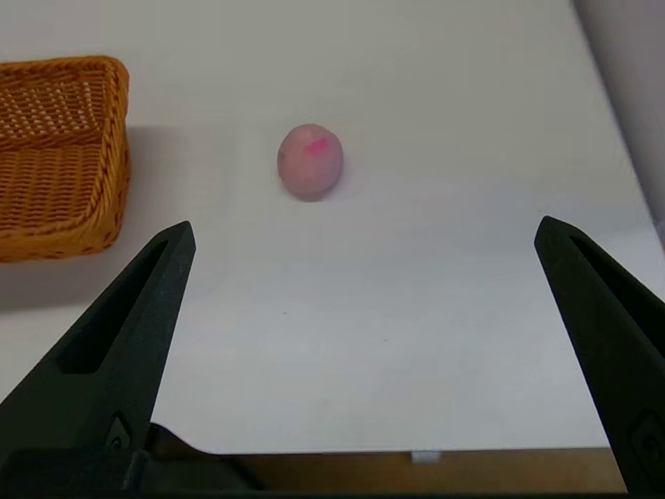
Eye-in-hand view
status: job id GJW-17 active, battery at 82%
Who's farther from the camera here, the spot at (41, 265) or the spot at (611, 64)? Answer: the spot at (611, 64)
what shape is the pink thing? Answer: roundish, a bit egg-like
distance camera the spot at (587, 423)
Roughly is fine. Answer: 38 cm
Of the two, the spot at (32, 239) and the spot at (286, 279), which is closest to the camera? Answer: the spot at (32, 239)
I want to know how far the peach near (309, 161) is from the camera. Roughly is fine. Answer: 44 cm
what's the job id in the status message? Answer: GJW-17
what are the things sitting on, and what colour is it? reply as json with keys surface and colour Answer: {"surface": "table", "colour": "white"}
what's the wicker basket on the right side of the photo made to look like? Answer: the wicker basket is actually on the left side, and it has a woven look.
